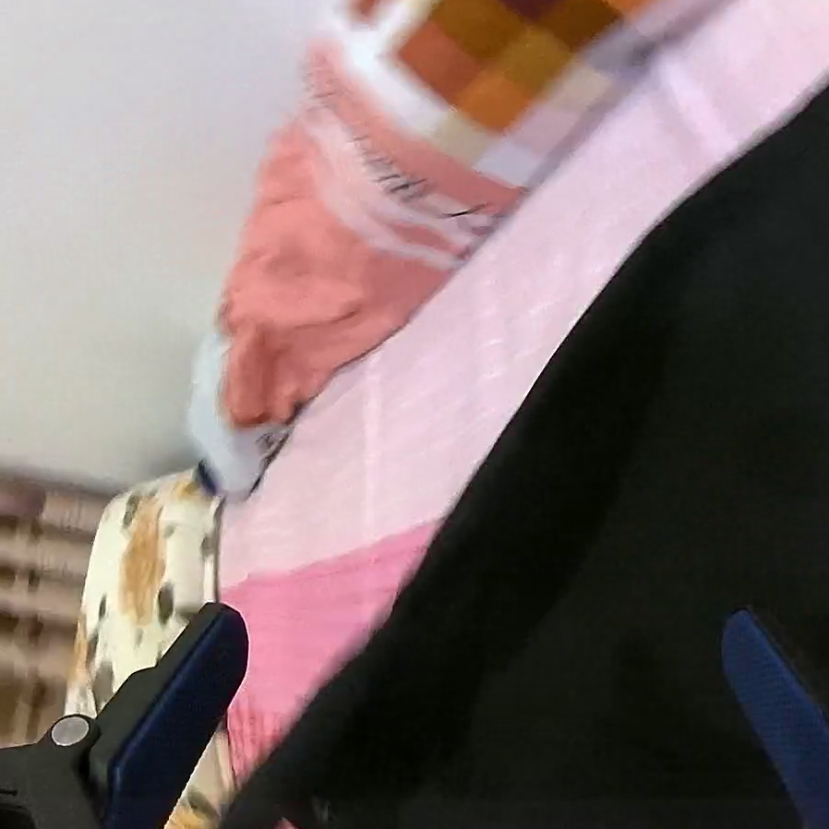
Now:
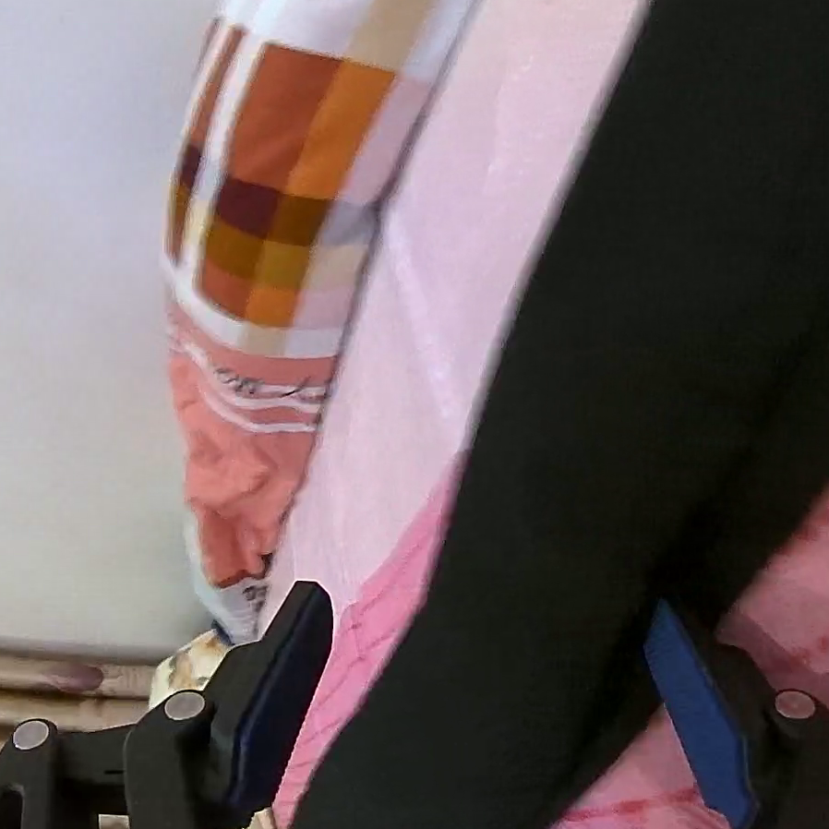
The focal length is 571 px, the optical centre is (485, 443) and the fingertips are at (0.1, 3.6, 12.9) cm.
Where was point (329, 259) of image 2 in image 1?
[579, 78]
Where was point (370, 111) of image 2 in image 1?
out of view
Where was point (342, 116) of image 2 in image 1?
out of view
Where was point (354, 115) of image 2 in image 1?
out of view
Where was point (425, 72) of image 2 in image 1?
out of view
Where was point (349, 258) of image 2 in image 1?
[593, 90]
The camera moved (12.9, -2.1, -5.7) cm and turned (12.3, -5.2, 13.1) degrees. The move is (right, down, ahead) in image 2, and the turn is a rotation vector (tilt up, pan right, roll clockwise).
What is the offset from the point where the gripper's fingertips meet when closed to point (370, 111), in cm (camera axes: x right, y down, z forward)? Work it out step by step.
Match in image 1: out of view, so can't triangulate
Depth by eye ≈ 26.7 cm
Right of the camera ≈ -6.2 cm
Down from the camera ≈ -18.0 cm
Offset = (right, down, depth) − fingertips = (-6.2, -18.0, 26.7) − (0.1, 3.6, 12.9) = (-6.3, -21.6, 13.8) cm
If I closed now, would that point be between the fingertips? no
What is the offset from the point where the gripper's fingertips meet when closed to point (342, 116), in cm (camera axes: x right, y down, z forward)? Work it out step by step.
Match in image 1: out of view, so can't triangulate
Depth by eye ≈ 26.7 cm
Right of the camera ≈ -7.8 cm
Down from the camera ≈ -17.8 cm
Offset = (right, down, depth) − fingertips = (-7.8, -17.8, 26.7) − (0.1, 3.6, 12.9) = (-7.9, -21.4, 13.8) cm
If I closed now, would that point be between the fingertips? no
